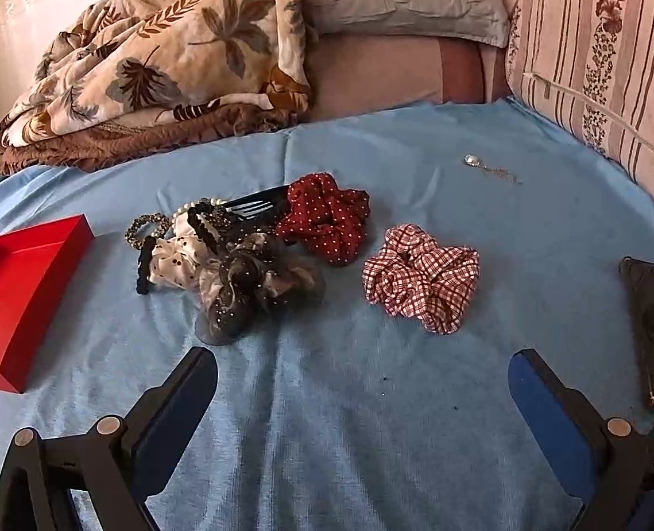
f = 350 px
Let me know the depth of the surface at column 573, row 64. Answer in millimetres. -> 364 millimetres.
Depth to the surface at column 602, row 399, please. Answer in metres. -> 0.167 metres.
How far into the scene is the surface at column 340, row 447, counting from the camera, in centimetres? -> 18.5 centimetres.
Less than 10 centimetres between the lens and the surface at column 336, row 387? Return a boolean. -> False
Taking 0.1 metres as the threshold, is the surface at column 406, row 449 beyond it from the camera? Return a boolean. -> True
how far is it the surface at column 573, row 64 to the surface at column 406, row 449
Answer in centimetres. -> 54.7 centimetres.
